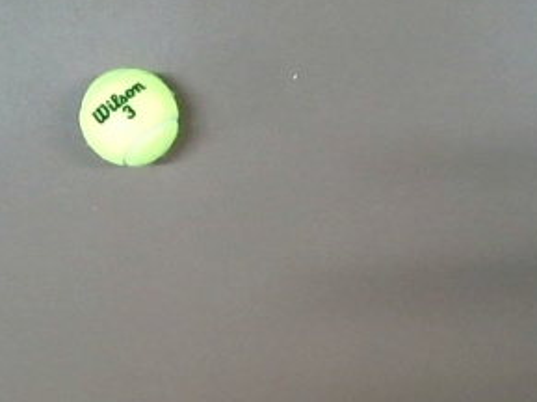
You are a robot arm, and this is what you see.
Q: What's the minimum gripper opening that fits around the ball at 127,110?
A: 2.6 inches.
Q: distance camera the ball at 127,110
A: 19.0 inches.
